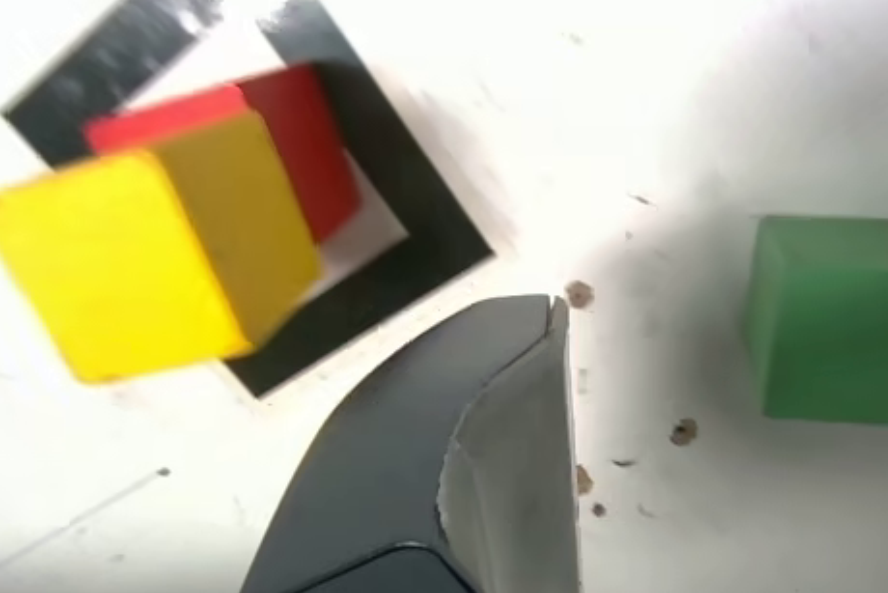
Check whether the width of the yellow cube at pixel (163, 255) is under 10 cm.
Yes.
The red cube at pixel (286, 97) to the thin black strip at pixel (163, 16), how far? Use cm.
They're about 4.9 cm apart.
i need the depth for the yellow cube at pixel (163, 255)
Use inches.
About 5.3 in.
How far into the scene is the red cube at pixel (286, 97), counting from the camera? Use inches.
Approximately 7.0 in.
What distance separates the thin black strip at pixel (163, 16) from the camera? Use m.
Depth: 0.193 m.
